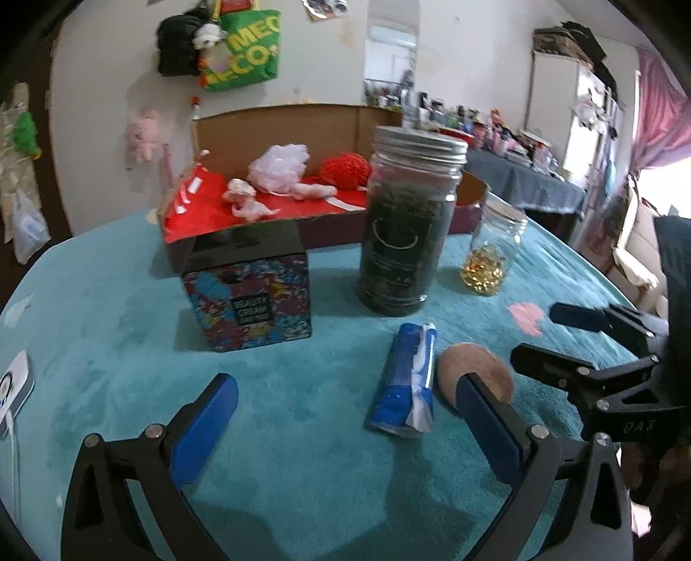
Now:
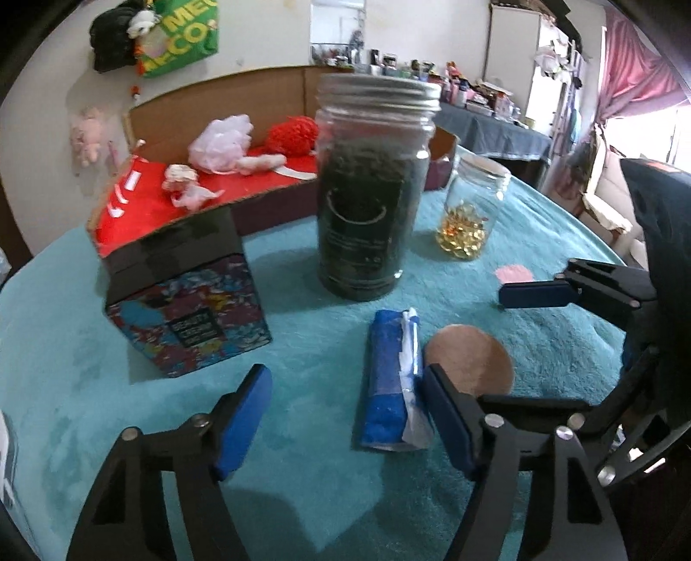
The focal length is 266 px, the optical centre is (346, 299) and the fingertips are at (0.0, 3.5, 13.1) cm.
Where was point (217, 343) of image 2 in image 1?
[265, 327]
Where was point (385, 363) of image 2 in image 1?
[401, 362]
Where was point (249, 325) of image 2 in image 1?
[296, 316]
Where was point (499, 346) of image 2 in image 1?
[504, 365]
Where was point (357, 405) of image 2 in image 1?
[374, 394]
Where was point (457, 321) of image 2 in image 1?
[469, 341]
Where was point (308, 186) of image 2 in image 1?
[356, 215]
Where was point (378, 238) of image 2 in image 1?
[409, 262]
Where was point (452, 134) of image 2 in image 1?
[483, 182]
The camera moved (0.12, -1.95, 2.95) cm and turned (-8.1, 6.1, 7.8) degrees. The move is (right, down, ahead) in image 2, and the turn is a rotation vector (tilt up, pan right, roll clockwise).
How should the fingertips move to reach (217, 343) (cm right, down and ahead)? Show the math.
Match in image 1: (265, 327)
Lens distortion: too large to triangulate
Estimated depth ≈ 12.2 cm
Right of the camera ≈ -6.5 cm
Down from the camera ≈ 2.3 cm
Offset = (right, down, depth) - fingertips = (-6.5, 2.3, 12.2) - (0.0, 3.5, 13.1) = (-6.5, -1.2, -0.9) cm
Between the fingers? no
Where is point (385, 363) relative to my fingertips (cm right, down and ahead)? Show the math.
Match in image 1: (401, 362)
Lens distortion: small
With the camera's turn undone = (401, 362) rotated by (8.1, -6.1, -7.8) degrees = (376, 317)
Shift in y = 317 - 363 = -46 px
Pixels from centre = 317 - 299 = 18 px
Depth = (focal length * move down - pixels from centre * move ahead) / shift = (266 * (-1.95) - 18 * 2.95) / (-46) = (-518.7 - 53.1) / (-46) = -571.8 / (-46) = 12.4 cm
Right of the camera = (x - centre x) * depth / focal length = (385 - 346) * 12.4 / 266 = 1.8 cm
Down from the camera = (y - centre y) * depth / focal length = (363 - 299) * 12.4 / 266 = 3.0 cm
Offset = (right, down, depth) - fingertips = (1.8, 3.0, 12.4) - (0.0, 3.5, 13.1) = (1.8, -0.5, -0.7) cm
Between the fingers? yes
